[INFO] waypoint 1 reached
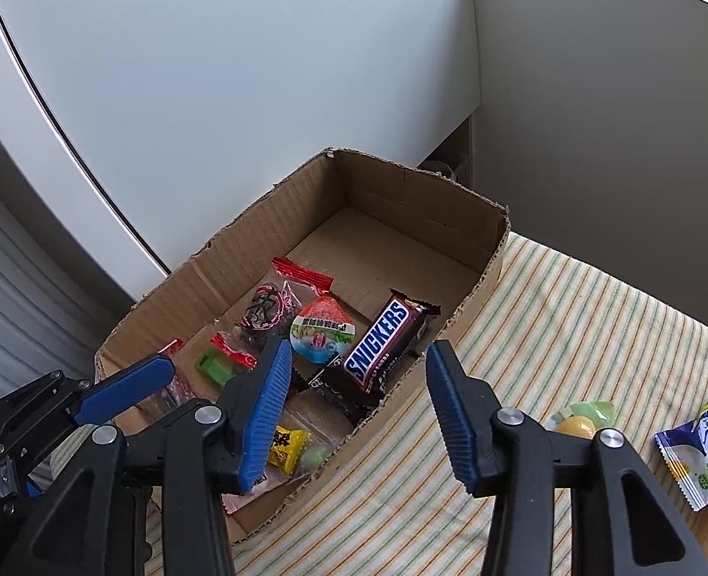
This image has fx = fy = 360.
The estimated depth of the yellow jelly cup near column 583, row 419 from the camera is 6.5 in.
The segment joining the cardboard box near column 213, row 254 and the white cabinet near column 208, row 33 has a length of 7.1 in.
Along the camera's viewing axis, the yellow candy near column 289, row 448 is 7.4 in out.
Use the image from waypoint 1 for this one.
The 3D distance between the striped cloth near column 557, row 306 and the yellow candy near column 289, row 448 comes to 7.6 in.
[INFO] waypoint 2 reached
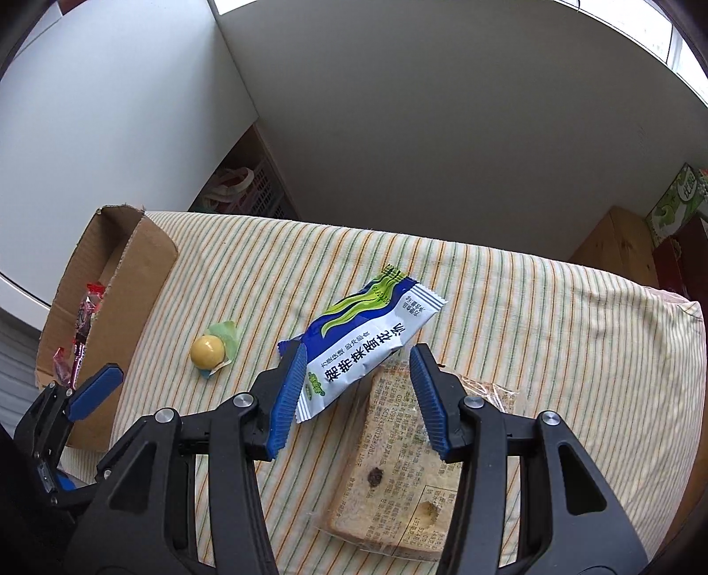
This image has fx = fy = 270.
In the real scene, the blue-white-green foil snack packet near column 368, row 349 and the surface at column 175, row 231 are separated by 10.1 in, point to point.
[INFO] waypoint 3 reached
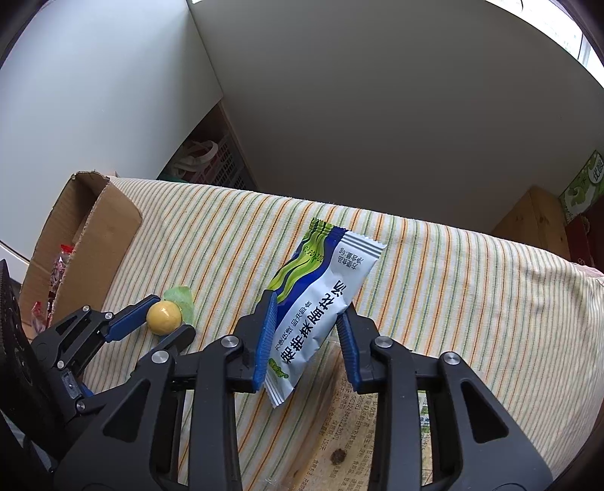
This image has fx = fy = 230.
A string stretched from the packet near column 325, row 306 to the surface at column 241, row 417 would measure 4.1 in.
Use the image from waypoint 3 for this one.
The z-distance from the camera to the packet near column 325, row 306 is 4.0 in.
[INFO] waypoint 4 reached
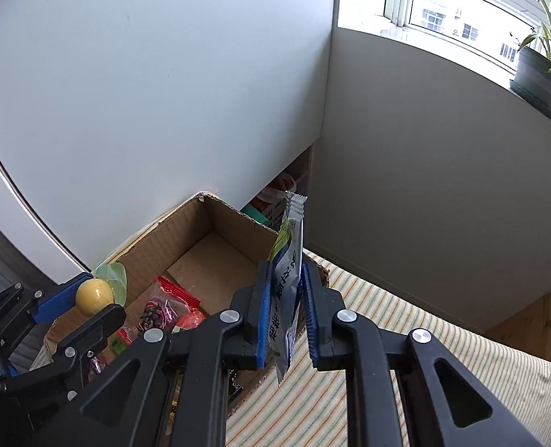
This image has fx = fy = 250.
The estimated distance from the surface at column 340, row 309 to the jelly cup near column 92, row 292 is 5.6 in.
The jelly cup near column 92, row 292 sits 4.7 in from the camera.
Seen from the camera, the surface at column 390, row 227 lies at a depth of 28.0 in.
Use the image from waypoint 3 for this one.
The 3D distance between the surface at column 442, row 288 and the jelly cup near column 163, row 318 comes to 7.9 in.
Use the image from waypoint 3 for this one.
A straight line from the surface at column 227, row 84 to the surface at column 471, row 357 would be 28.5 in long.
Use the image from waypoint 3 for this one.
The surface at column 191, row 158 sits 24.0 in from the camera.
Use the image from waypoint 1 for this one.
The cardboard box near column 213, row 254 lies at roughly 9.8 in from the camera.
